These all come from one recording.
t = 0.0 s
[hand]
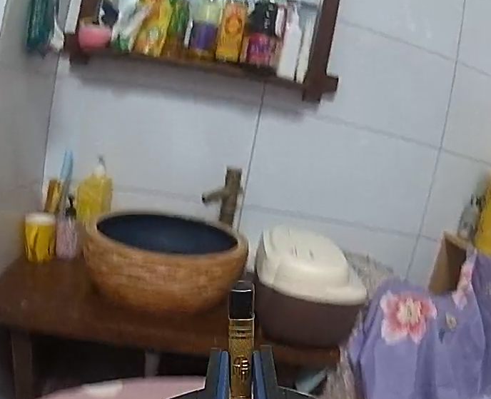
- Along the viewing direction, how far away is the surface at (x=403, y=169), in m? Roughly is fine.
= 1.32
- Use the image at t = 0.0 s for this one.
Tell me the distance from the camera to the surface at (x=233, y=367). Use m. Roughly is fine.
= 0.11
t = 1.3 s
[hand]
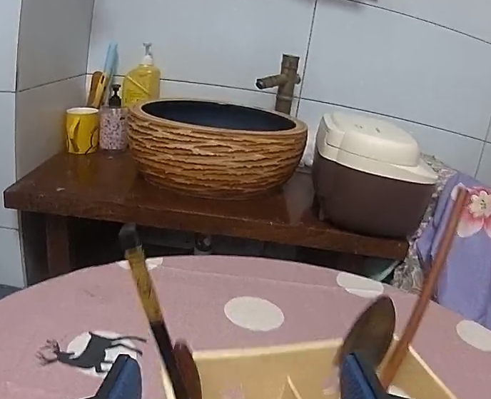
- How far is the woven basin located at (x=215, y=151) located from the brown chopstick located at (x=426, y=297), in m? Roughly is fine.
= 0.58
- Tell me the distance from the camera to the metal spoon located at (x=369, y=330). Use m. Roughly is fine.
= 0.22
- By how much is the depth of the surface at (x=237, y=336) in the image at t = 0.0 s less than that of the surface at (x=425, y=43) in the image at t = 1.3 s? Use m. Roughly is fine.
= 1.00
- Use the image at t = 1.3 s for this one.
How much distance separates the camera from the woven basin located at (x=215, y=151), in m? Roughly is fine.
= 0.78
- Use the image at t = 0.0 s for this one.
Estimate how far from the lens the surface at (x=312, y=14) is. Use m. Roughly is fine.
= 1.19
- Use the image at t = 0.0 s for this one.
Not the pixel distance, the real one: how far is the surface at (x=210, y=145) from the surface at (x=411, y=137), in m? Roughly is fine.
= 0.62
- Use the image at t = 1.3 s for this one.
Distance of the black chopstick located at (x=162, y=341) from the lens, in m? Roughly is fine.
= 0.18
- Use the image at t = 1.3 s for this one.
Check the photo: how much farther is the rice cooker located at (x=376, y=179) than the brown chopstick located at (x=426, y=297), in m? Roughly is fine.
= 0.49
